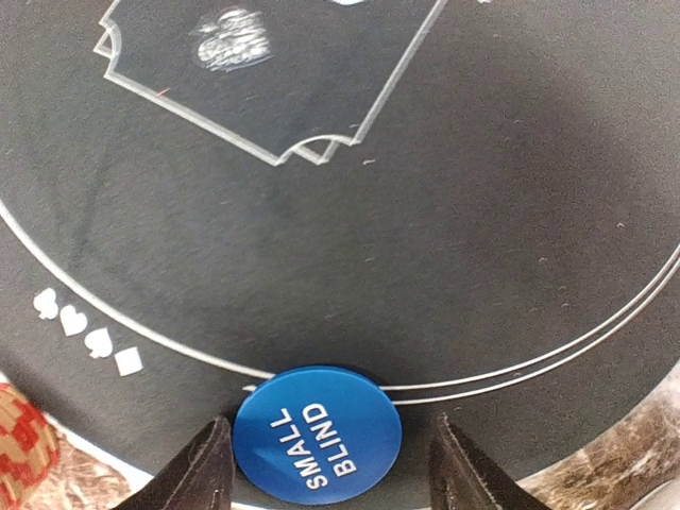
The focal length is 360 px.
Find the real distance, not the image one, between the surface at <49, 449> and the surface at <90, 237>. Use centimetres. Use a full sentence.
In the real scene, the surface at <49, 449> and the surface at <90, 237> are separated by 8.0 cm, point to point.
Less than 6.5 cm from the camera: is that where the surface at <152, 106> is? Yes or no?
no
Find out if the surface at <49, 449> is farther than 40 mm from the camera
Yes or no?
yes
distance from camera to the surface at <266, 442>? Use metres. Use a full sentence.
The camera is separated from the surface at <266, 442> by 0.085 m.
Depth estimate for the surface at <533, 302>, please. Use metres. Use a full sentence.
The range from the camera to the surface at <533, 302> is 0.098 m.
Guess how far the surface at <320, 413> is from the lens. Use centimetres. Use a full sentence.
From the viewpoint of this photo, the surface at <320, 413> is 8.6 cm away.
